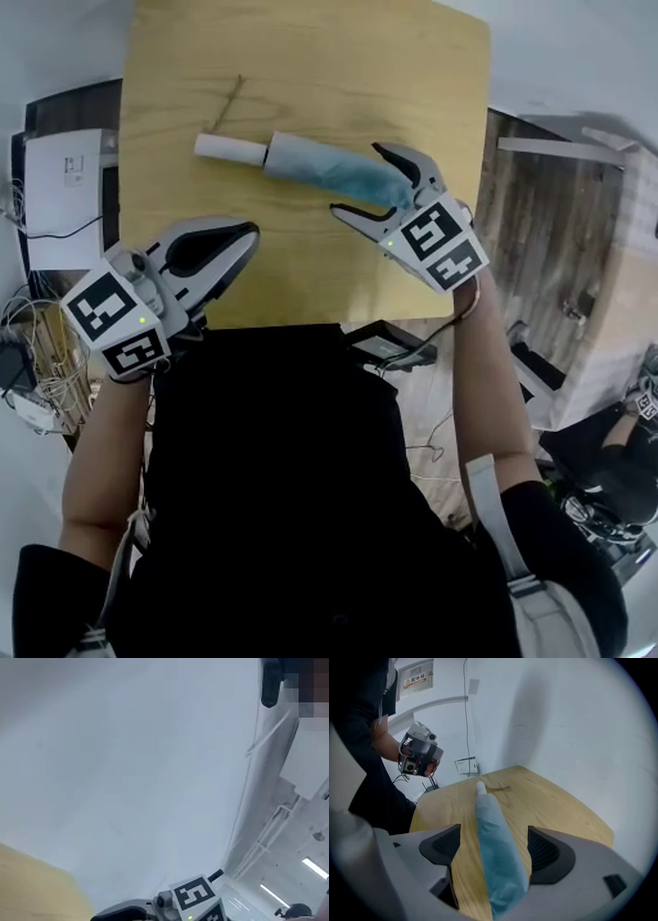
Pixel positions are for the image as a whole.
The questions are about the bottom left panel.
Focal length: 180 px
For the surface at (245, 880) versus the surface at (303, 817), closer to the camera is the surface at (303, 817).
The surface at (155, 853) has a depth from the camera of 96.6 centimeters.
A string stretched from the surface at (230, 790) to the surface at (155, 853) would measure 81.0 centimeters.
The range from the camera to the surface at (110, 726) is 45.1 centimeters.
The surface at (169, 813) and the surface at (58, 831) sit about 53.4 centimeters from each other.
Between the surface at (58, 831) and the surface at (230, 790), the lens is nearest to the surface at (58, 831).
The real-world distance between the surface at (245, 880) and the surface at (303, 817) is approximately 353.9 centimeters.
